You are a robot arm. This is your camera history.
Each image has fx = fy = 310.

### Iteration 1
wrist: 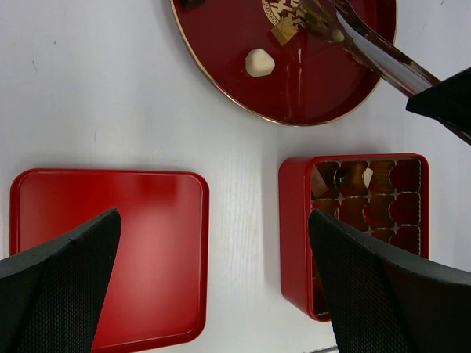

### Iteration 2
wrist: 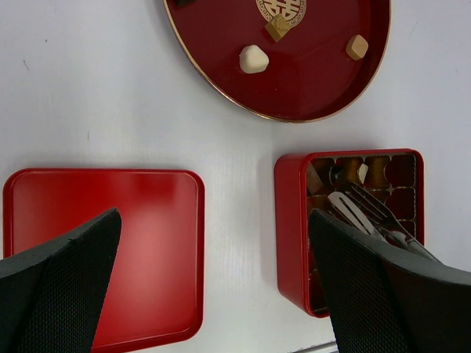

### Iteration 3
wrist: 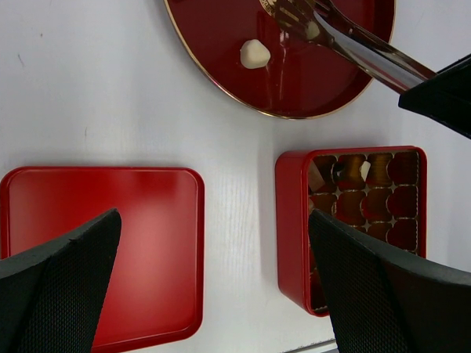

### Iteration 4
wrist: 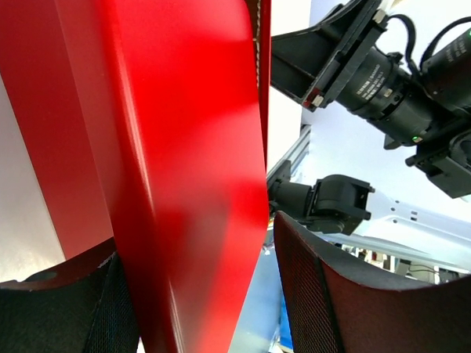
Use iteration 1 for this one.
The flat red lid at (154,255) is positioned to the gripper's left.
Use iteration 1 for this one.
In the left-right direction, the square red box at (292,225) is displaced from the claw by nine centimetres to the right.
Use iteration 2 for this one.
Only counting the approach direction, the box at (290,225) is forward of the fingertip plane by ten centimetres.
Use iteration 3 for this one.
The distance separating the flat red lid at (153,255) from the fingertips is nineteen centimetres.
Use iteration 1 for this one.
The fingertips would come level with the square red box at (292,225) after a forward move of ten centimetres.
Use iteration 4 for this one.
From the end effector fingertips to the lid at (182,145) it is six centimetres.
